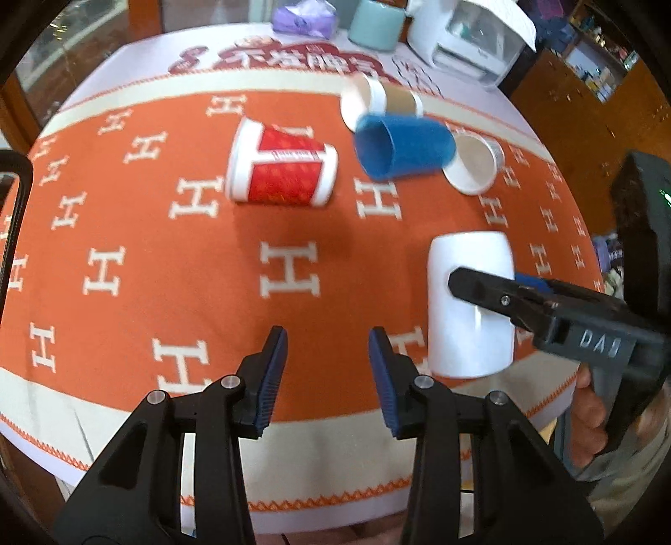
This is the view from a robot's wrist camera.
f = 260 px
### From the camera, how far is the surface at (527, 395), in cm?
20 cm.

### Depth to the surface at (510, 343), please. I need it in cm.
14 cm.

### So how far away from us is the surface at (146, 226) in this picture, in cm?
19 cm.

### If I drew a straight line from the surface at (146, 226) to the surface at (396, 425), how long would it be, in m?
0.24 m.

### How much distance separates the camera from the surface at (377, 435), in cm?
17 cm.

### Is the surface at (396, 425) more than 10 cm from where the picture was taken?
No.

